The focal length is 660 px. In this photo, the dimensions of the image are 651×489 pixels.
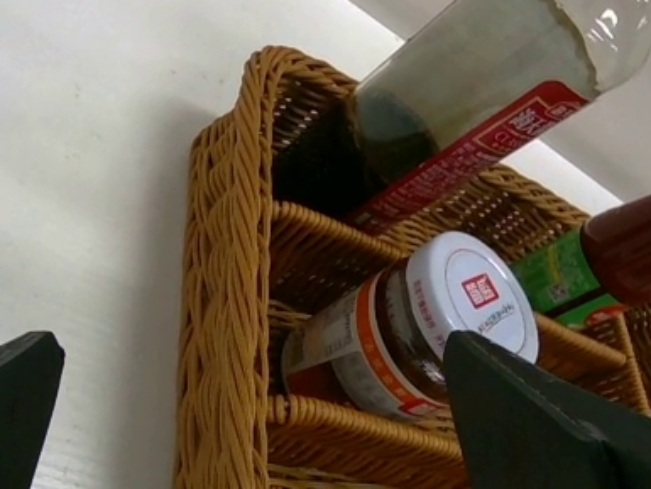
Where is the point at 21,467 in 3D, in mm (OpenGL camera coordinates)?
(-60, -44, -123)

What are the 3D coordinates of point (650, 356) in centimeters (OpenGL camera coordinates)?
(24.2, -8.4, -50.9)

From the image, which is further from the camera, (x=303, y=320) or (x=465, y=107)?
(x=303, y=320)

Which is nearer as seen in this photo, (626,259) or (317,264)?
(317,264)

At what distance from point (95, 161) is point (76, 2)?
0.331ft

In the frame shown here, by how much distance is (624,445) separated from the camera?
0.268ft

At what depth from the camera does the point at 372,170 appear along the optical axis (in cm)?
28.7

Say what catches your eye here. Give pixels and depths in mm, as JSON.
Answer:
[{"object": "red label", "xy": [472, 154], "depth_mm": 270}, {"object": "jar lid", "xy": [472, 295], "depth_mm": 249}, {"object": "tall bottle", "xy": [553, 27], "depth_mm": 238}]

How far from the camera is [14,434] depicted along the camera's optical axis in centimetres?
12.0

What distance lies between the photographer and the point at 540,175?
0.598m

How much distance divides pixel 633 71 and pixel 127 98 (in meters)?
0.225

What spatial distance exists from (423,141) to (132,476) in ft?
0.567

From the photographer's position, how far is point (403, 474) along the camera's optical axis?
0.283m

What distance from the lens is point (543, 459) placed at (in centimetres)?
9.9

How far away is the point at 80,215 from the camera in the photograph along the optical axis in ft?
0.910

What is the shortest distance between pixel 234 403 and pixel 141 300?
89 mm

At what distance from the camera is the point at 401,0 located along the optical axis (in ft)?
1.881

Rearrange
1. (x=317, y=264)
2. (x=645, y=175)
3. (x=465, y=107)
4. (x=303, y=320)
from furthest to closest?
(x=645, y=175) → (x=303, y=320) → (x=317, y=264) → (x=465, y=107)
